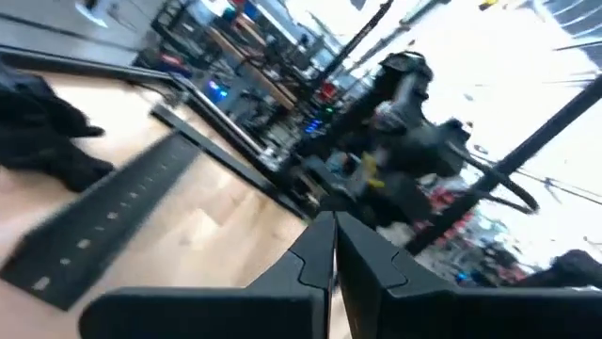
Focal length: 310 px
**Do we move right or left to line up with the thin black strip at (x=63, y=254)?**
My answer: left.

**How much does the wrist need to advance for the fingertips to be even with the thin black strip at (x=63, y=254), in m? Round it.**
0.11 m along the approach axis.

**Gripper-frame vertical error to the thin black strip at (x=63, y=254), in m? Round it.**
It's 0.09 m down.

